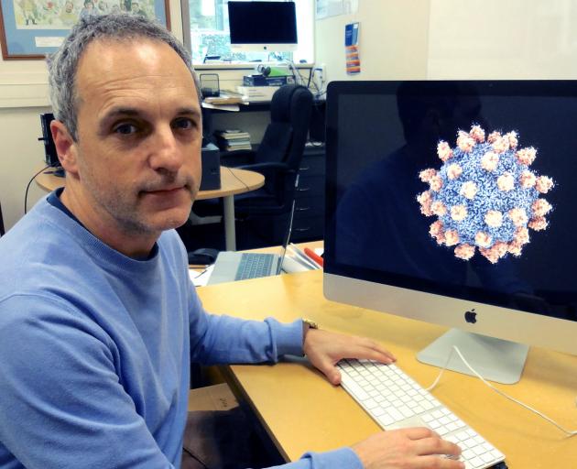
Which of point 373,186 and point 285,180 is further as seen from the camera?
point 285,180

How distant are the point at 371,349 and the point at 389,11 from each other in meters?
2.88

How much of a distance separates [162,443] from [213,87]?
3521 mm

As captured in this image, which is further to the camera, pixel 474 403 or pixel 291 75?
pixel 291 75

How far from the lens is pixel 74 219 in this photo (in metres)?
0.79

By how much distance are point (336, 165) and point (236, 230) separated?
2560 mm

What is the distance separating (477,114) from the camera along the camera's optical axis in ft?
3.02

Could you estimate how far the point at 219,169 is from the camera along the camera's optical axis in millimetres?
2703

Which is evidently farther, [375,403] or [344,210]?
[344,210]

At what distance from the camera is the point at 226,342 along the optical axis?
1103mm

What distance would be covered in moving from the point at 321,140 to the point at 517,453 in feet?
12.1

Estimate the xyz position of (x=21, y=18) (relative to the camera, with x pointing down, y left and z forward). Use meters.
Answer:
(-1.43, 1.77, 3.50)

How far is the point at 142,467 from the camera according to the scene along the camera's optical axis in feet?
2.26

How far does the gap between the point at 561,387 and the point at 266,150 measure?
9.79ft

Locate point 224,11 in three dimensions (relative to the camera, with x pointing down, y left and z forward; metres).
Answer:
(-1.79, 0.51, 4.25)

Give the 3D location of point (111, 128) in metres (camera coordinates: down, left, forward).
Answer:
(-0.15, 0.26, 0.77)

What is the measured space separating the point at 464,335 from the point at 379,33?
2.84 m

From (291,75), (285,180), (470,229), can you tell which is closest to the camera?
(470,229)

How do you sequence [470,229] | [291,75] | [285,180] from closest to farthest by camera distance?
[470,229], [285,180], [291,75]

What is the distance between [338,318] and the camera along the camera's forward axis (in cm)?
123

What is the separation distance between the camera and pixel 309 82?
4.50m

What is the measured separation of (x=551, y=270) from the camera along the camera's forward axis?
0.89 m

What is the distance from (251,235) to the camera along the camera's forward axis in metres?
3.98
